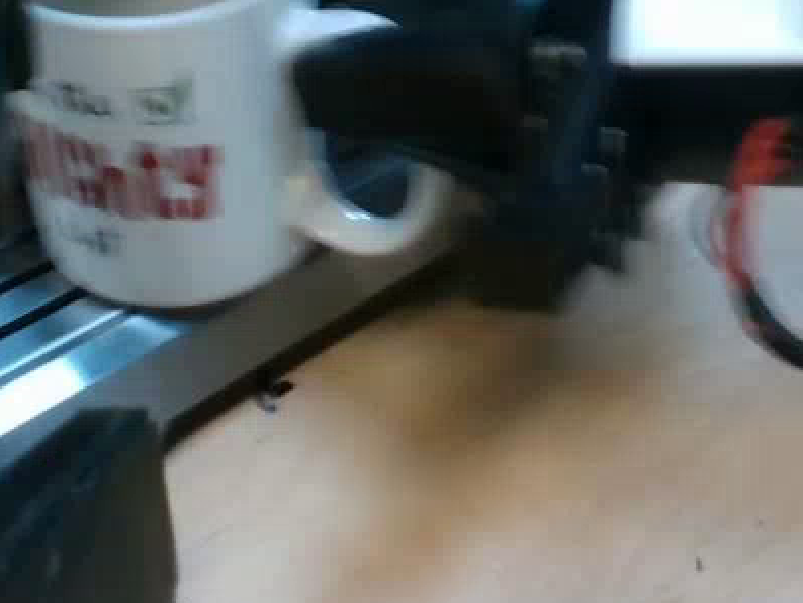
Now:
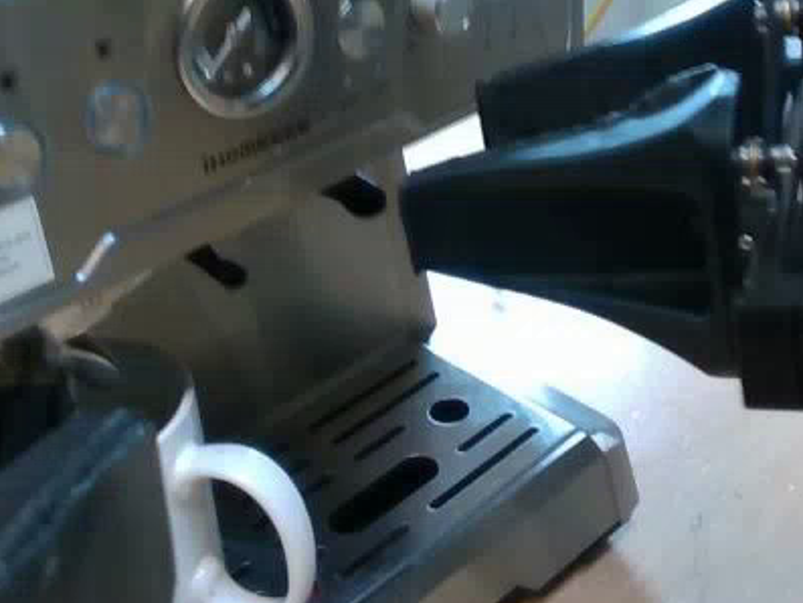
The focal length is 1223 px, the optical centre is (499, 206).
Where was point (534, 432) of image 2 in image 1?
hidden
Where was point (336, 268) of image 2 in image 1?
out of view
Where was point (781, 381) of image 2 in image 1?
moved
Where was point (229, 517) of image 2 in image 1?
hidden
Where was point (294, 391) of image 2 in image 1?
out of view
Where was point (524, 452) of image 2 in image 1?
hidden
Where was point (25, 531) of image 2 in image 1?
on the gripper
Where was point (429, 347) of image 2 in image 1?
out of view
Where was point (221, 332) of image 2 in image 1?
out of view
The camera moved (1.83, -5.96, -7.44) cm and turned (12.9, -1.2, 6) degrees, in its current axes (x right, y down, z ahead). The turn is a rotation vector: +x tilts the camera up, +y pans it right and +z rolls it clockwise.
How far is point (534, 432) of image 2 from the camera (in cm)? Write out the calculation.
Same point in image 1: hidden, so can't triangulate
Depth by eye ≈ 53.7 cm
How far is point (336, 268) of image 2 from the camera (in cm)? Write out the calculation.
Same point in image 1: out of view, so can't triangulate
Depth by eye ≈ 55.3 cm
